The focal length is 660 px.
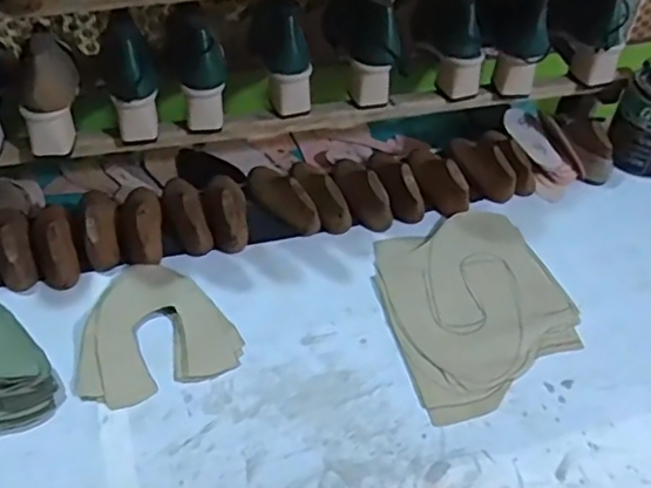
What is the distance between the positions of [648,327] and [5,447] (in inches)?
28.49

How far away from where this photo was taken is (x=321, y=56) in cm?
97.5

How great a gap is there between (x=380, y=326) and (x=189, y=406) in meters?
0.236

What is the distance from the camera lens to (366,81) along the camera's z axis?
34.69 inches

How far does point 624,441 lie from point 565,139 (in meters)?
0.463

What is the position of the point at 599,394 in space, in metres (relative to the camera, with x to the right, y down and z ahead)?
(0.299, 0.164, 0.738)

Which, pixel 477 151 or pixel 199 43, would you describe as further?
pixel 477 151

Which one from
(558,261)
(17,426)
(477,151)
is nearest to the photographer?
(17,426)

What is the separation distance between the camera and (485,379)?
730 millimetres

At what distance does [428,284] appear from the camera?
2.677 feet

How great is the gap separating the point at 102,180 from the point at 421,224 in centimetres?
55.8

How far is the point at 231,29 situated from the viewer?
43.97 inches

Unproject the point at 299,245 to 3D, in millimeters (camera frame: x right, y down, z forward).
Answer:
(-35, 2, 887)

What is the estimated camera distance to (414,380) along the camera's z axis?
28.67 inches

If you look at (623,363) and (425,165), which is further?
(425,165)

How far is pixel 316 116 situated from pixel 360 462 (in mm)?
449

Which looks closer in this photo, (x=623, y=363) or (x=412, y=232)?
(x=623, y=363)

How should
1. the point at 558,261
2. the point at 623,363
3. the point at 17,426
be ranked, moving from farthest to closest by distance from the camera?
the point at 558,261 > the point at 623,363 > the point at 17,426

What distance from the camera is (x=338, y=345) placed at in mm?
753

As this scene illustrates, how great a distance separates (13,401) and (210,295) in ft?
0.793

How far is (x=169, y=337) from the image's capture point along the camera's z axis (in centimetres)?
74.0

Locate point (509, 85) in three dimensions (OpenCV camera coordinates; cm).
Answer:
(25.4, -22.0, 92.9)

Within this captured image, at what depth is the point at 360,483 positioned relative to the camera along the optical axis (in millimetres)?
650
